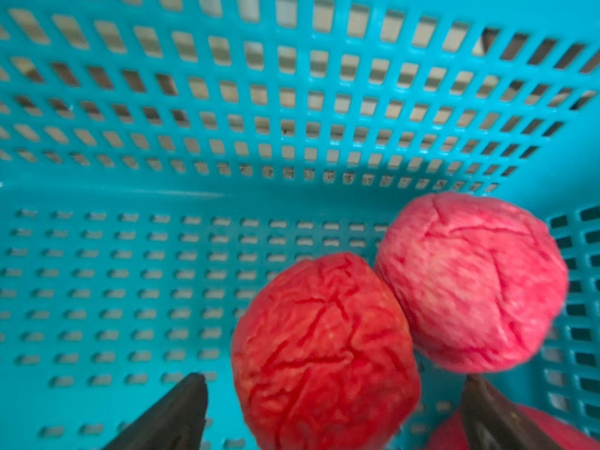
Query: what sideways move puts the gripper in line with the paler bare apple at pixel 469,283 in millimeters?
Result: right by 45
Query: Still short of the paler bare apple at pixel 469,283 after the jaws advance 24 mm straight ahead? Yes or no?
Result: no
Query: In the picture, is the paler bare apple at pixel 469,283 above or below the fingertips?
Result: above
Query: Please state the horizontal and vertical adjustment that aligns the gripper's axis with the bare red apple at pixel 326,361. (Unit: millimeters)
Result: left by 3, then up by 22
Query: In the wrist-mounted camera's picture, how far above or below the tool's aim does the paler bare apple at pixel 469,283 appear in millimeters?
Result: up by 34
